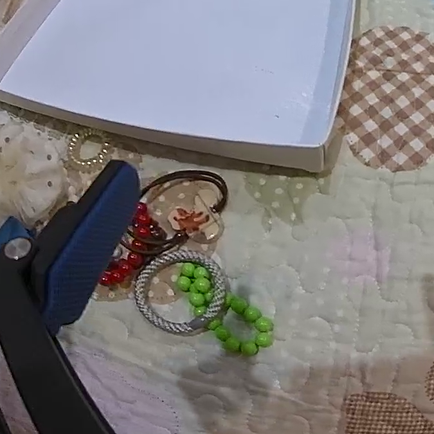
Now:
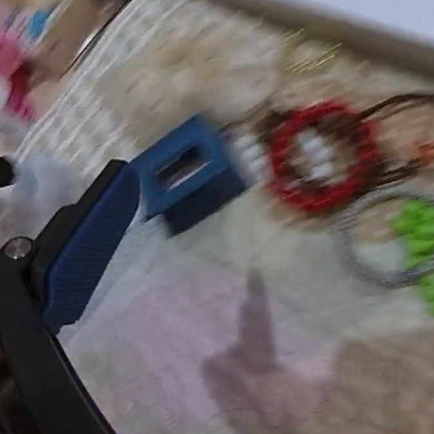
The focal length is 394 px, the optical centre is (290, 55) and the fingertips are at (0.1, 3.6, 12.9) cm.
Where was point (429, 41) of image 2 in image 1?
[181, 128]
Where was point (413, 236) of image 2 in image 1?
[193, 291]
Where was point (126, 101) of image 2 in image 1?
out of view
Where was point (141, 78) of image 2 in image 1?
out of view
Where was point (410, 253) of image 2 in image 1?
[195, 305]
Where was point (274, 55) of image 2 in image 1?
[63, 156]
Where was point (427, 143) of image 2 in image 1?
[186, 216]
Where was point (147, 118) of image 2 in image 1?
out of view
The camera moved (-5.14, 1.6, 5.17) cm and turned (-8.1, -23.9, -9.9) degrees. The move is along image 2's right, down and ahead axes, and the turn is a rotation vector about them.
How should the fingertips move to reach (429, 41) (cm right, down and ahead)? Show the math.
Match in image 1: (181, 128)
Lens distortion: too large to triangulate
Estimated depth ≈ 20.4 cm
Right of the camera ≈ 7.5 cm
Down from the camera ≈ -0.7 cm
Offset = (right, down, depth) - fingertips = (7.5, -0.7, 20.4) - (0.1, 3.6, 12.9) = (7.4, -4.3, 7.5) cm
Would the fingertips close on that exact spot? no
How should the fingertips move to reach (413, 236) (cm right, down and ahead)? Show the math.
Match in image 1: (193, 291)
Lens distortion: too large to triangulate
Estimated depth ≈ 17.4 cm
Right of the camera ≈ 6.1 cm
Down from the camera ≈ 9.0 cm
Offset = (right, down, depth) - fingertips = (6.1, 9.0, 17.4) - (0.1, 3.6, 12.9) = (6.0, 5.4, 4.5) cm
Would the fingertips close on that exact spot? no
